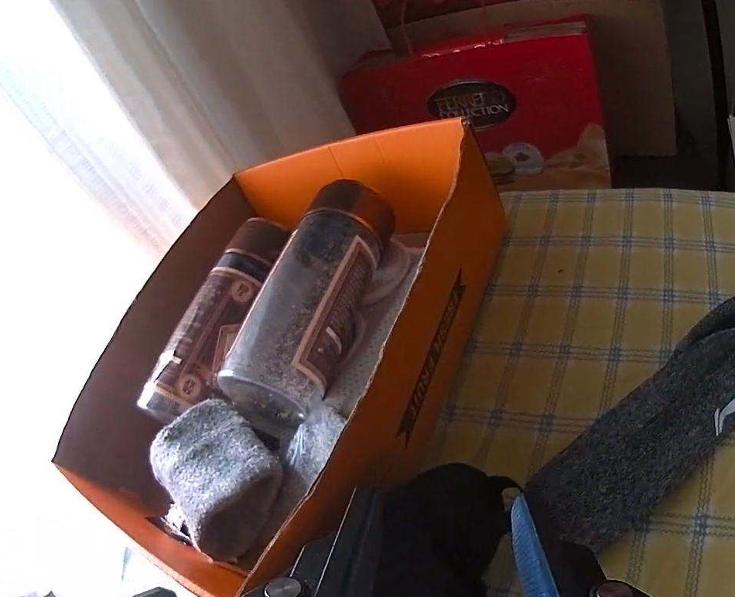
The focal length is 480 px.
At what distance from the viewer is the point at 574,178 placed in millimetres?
582

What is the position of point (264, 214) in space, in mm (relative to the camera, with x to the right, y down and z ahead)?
(-99, -81, 444)

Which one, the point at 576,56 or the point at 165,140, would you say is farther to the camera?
the point at 576,56

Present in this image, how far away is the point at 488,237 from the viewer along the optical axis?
0.985ft

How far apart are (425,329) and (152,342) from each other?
0.255 metres

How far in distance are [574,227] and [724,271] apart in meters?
0.112

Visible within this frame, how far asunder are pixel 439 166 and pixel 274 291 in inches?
5.54

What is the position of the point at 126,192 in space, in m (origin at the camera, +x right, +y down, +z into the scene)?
(-0.231, -0.107, 0.406)

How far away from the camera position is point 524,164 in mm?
600

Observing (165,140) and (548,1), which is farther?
(548,1)

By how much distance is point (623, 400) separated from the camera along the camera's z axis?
0.648 ft

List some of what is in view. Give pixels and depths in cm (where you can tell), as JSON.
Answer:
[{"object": "black sock", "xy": [432, 560]}, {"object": "box", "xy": [439, 342], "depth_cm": 23.7}]

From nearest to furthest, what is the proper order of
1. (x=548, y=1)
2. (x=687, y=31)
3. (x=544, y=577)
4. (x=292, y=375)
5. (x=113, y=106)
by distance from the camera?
(x=544, y=577) → (x=292, y=375) → (x=113, y=106) → (x=548, y=1) → (x=687, y=31)

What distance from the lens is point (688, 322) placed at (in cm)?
22.9

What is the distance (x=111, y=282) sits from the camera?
0.465 m

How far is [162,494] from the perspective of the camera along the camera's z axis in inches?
12.93

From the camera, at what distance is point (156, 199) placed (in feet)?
1.361

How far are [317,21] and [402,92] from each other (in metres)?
0.166
